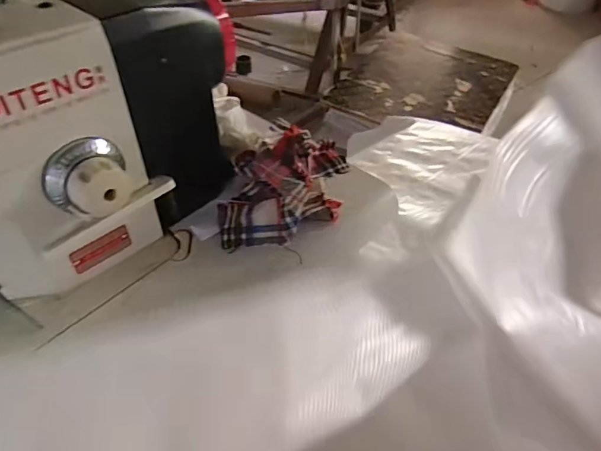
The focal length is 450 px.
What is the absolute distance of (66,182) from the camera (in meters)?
0.336

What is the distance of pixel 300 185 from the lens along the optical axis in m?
0.414

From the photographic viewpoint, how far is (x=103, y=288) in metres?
0.418

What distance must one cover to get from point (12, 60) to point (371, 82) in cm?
152.8

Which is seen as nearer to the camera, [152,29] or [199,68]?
[152,29]

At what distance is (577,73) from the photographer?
1.496ft

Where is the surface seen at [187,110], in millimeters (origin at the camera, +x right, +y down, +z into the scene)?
(-102, -103, 402)

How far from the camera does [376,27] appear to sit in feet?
7.685

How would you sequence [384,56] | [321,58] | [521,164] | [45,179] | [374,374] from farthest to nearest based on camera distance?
[321,58] > [384,56] > [521,164] > [45,179] > [374,374]

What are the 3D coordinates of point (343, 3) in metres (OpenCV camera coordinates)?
(0.158, -0.827, 1.683)

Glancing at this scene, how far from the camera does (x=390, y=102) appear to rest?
158.9cm

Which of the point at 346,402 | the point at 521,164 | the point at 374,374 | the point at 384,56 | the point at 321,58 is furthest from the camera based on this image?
the point at 321,58

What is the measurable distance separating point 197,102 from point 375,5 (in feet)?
7.359

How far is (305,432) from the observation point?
6.92 inches

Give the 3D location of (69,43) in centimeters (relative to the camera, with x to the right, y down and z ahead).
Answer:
(-15.7, -12.3, 30.0)

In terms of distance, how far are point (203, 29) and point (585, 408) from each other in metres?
0.385

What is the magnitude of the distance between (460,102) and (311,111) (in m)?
0.643

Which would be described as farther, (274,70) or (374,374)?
(274,70)

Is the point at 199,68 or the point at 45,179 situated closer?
the point at 45,179

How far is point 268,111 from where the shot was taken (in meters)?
1.987

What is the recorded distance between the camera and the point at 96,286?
418mm

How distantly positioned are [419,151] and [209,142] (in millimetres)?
605

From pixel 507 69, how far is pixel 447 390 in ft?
5.337
